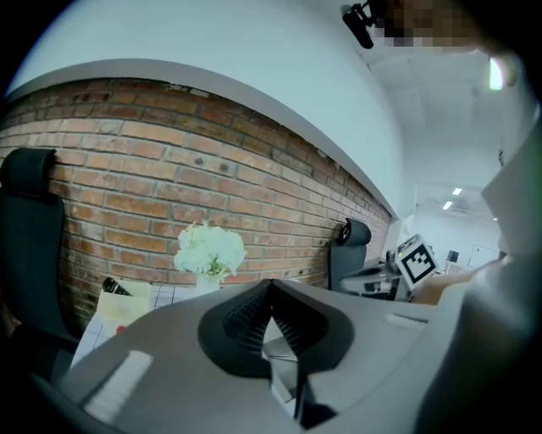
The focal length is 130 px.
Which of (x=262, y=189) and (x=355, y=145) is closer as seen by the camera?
(x=262, y=189)

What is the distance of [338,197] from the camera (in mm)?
727

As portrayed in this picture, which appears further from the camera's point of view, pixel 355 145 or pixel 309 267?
pixel 309 267

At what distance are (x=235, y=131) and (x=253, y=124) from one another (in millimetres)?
79

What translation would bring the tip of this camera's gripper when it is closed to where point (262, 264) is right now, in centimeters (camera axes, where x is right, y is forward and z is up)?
(-4.3, 41.9, -15.7)

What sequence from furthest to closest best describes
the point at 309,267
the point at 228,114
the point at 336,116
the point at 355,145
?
the point at 309,267 > the point at 355,145 > the point at 336,116 > the point at 228,114

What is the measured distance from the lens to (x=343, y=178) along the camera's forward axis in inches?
28.69

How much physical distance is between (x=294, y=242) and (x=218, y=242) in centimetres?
44.1

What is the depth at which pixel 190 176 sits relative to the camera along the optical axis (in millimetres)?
349

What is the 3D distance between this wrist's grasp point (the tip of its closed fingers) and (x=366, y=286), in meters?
0.215

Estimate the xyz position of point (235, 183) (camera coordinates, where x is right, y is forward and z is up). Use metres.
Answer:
(-0.121, 0.423, 0.112)

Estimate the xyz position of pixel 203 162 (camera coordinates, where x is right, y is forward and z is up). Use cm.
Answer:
(-21.1, 36.1, 17.1)

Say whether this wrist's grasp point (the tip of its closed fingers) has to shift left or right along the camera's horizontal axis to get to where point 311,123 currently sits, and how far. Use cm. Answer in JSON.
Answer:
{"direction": "right", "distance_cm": 13.3}

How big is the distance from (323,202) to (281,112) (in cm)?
47.6

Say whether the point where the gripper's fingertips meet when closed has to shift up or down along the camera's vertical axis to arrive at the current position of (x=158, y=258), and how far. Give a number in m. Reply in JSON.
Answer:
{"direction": "down", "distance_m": 0.087}

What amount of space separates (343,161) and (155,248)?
0.870 meters

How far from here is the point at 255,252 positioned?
503 mm

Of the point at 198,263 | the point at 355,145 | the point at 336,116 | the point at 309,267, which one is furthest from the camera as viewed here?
the point at 309,267

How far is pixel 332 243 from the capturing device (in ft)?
2.089

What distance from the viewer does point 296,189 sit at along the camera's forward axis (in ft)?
1.829

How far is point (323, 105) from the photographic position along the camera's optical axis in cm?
38.7

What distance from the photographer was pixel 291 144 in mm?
505

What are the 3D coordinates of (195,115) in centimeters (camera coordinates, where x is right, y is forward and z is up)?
(-24.2, 31.4, 32.5)

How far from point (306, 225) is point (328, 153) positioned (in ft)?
1.211

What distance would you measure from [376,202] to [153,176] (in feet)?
5.510

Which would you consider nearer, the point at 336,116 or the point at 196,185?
the point at 196,185

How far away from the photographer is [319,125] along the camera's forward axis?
393mm
